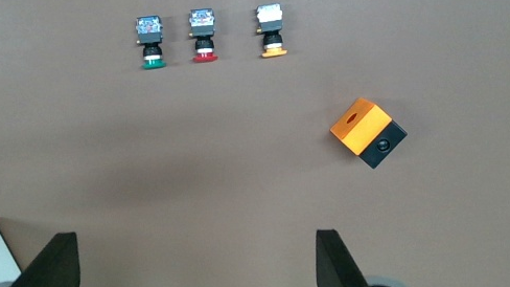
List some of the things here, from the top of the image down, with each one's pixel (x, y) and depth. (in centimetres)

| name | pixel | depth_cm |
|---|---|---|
| orange and black block | [269, 16] | 60.7 |
| orange and black block | [365, 128] | 57.8 |

